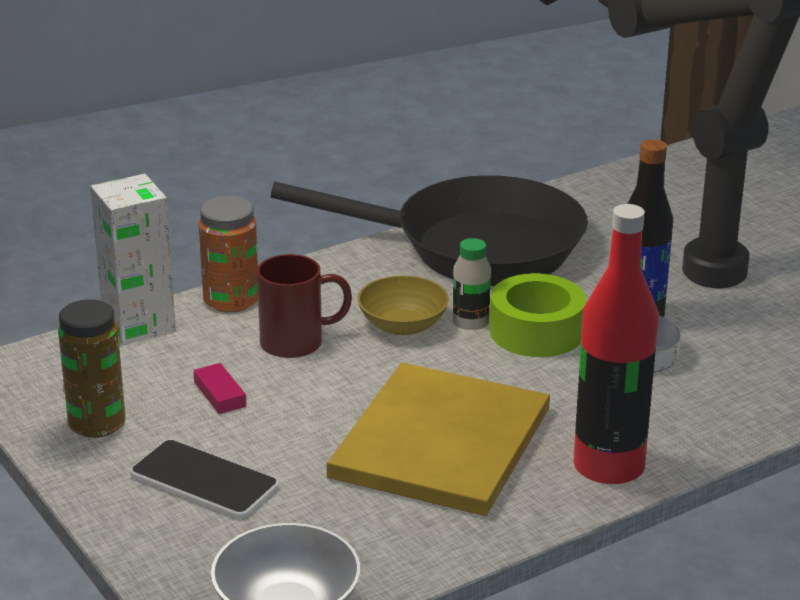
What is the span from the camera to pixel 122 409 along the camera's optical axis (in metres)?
1.939

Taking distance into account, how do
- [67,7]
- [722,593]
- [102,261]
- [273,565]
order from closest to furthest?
1. [273,565]
2. [102,261]
3. [722,593]
4. [67,7]

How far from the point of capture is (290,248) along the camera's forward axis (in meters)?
4.038

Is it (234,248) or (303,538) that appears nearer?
(303,538)

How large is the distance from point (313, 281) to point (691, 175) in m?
0.689

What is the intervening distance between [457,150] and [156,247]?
97.51 inches

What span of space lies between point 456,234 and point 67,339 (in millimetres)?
632

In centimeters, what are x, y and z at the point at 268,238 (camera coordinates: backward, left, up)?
(-407.8, 29.9, 14.0)

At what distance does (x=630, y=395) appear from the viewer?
1.813 meters

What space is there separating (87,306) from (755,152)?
108.4cm

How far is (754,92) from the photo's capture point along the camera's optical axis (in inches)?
81.71

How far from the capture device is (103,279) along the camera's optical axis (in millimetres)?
2103

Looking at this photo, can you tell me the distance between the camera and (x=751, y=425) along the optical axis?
1.962 metres

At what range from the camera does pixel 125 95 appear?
468.2 cm

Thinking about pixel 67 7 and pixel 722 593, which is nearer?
pixel 722 593

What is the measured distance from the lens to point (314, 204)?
2.293 metres

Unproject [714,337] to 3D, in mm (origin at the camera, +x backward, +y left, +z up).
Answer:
(-2119, -372, -44)
